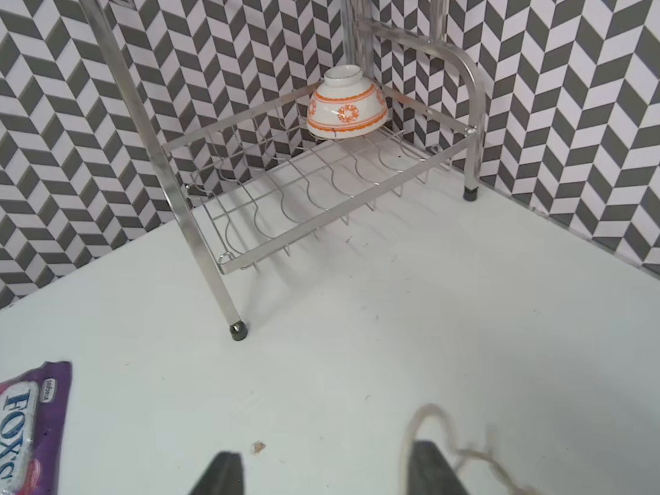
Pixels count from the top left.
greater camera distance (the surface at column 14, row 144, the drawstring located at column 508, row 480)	the surface at column 14, row 144
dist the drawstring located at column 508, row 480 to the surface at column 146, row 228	50.9 centimetres
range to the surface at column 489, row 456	29.9 centimetres
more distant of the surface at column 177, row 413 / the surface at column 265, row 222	the surface at column 265, row 222
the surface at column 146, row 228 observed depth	56.6 centimetres
